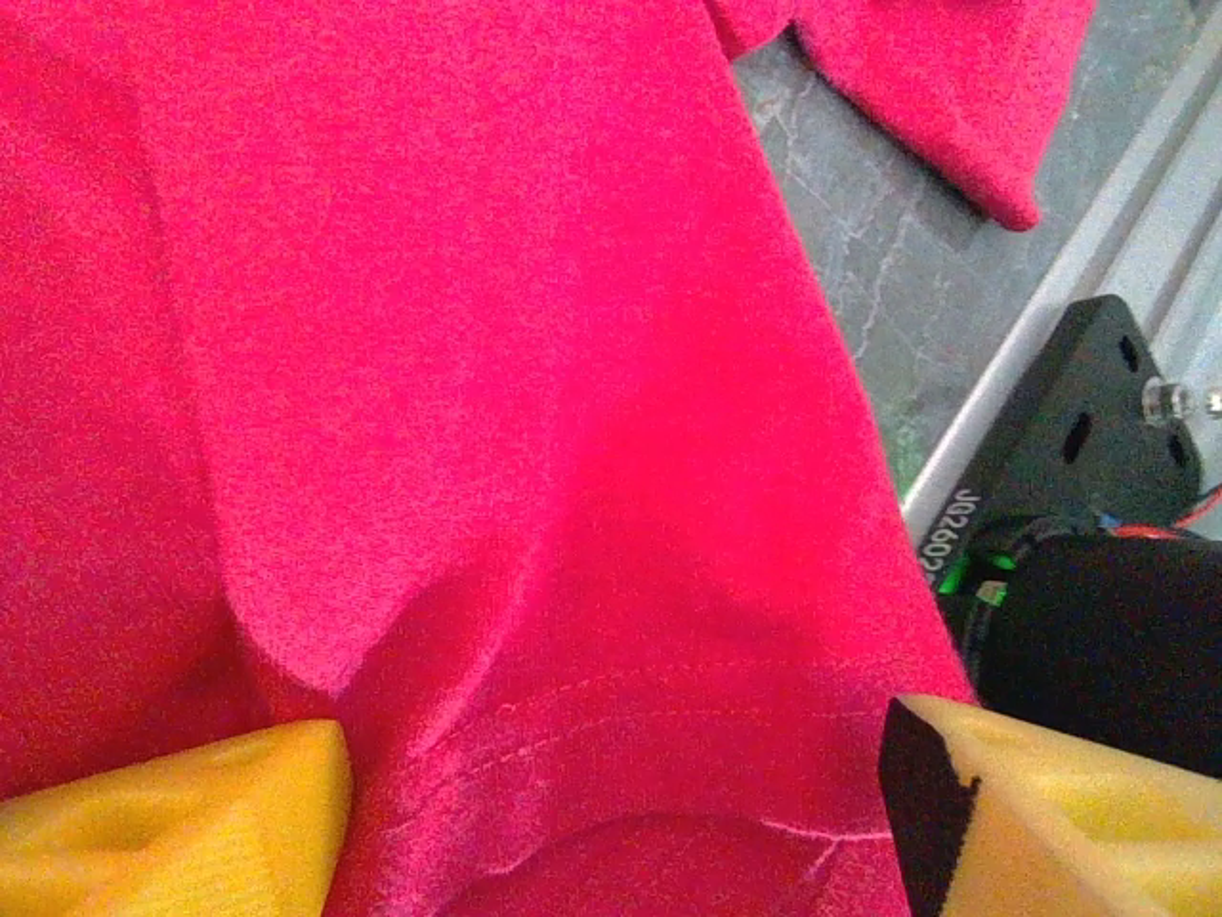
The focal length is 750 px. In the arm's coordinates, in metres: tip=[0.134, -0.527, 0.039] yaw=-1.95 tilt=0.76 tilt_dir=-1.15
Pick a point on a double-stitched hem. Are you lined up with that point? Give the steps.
Double-stitched hem: at (631, 736)
Spot straight below the gripper: (552, 711)
Gap right in the image ~ 0.012 m
Gap up in the image ~ -0.005 m
Image right, in the arm's axes = (cos(yaw), sin(yaw)) = (cos(-1.95), sin(-1.95)) = (-0.370, -0.929)
Image up, in the arm's axes = (-sin(yaw), cos(yaw)) = (0.929, -0.370)
Move = gap right * image right + gap up * image up = 0.012 * (-0.370, -0.929) + (-0.005) * (0.929, -0.370) = (-0.009, -0.009) m
Target = tip + move = (0.134, -0.527) + (-0.009, -0.009) = (0.125, -0.536) m
Distance to move = sqrt((-0.009)**2 + (-0.009)**2) = 0.013 m
Lined up (within 0.02 m)? 0.013 < 0.02, so yes
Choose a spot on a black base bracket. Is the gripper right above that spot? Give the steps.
Black base bracket: at (1098, 430)
Spot straight below the gripper: (552, 711)
Gap right in the image ~ 0.149 m
Gap up in the image ~ 0.047 m
Image right, in the arm's axes = (cos(yaw), sin(yaw)) = (cos(-1.95), sin(-1.95)) = (-0.370, -0.929)
Image up, in the arm's axes = (-sin(yaw), cos(yaw)) = (0.929, -0.370)
Move = gap right * image right + gap up * image up = 0.149 * (-0.370, -0.929) + 0.047 * (0.929, -0.370) = (-0.011, -0.156) m
Target = tip + move = (0.134, -0.527) + (-0.011, -0.156) = (0.123, -0.683) m
Distance to move = sqrt((-0.011)**2 + (-0.156)**2) = 0.156 m
Lined up (within 0.02 m)? 0.156 >= 0.02, so no
